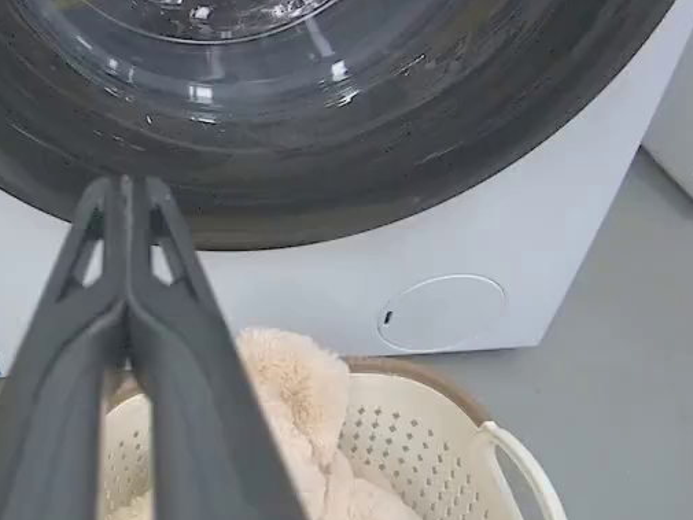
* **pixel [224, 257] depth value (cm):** 55.3
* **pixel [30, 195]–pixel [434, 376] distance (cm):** 32.1
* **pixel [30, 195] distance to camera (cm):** 41.9
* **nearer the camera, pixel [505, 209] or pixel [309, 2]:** pixel [309, 2]
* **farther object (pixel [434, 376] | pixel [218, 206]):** pixel [434, 376]
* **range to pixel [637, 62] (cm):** 51.3
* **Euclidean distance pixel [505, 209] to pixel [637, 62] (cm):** 14.3
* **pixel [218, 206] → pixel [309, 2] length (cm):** 15.7
